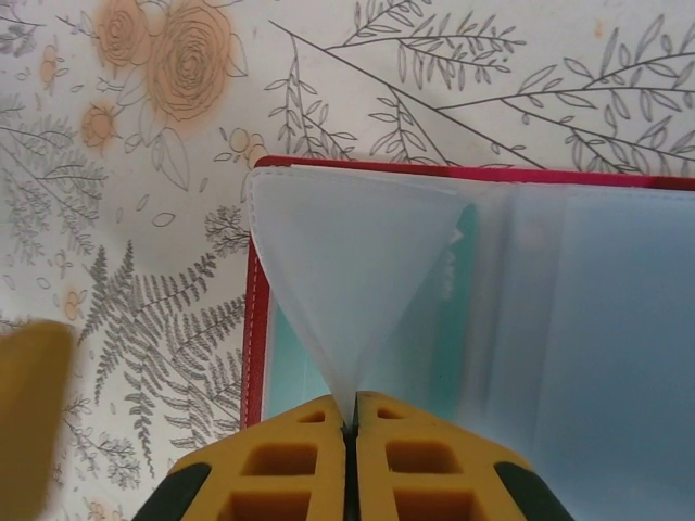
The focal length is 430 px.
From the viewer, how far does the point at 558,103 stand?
0.099 m

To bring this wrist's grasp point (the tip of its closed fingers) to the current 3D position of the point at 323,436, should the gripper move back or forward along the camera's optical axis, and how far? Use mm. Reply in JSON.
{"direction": "back", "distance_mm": 22}

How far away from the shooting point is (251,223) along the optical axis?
0.453ft

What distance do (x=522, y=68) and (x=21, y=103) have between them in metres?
0.227

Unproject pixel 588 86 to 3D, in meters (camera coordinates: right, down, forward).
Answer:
(0.054, -0.039, 0.096)

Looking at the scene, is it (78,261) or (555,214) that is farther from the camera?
(78,261)

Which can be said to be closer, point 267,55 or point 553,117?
point 553,117

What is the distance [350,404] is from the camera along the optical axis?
83 mm

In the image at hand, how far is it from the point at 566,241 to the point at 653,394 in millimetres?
36

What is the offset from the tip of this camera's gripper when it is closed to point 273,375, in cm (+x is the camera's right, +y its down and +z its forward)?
(-2.6, 0.4, 4.9)

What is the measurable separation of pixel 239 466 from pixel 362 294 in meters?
0.061

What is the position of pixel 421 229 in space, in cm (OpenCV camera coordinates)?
(1.9, -0.8, 11.4)

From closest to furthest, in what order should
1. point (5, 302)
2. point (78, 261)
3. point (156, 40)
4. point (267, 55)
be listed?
point (267, 55), point (156, 40), point (78, 261), point (5, 302)

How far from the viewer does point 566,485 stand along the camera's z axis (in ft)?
0.316

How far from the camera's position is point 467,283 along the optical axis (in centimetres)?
11.0

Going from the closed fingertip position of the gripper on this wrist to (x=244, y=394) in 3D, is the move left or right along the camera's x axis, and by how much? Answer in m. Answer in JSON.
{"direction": "left", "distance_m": 0.037}

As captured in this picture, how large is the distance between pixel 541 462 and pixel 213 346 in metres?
0.111

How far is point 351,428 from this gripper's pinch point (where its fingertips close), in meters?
0.019

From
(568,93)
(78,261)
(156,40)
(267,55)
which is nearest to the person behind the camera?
(568,93)

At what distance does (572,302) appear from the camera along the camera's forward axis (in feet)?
0.315

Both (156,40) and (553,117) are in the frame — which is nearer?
(553,117)

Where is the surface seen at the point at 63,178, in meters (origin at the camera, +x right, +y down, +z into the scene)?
(-0.130, -0.037, 0.193)

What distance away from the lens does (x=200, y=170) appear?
0.502ft

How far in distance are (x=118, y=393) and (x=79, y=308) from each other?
43mm

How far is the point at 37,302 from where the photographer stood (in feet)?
0.687

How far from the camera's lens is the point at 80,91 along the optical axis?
0.600 feet

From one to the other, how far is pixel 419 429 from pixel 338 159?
81 millimetres
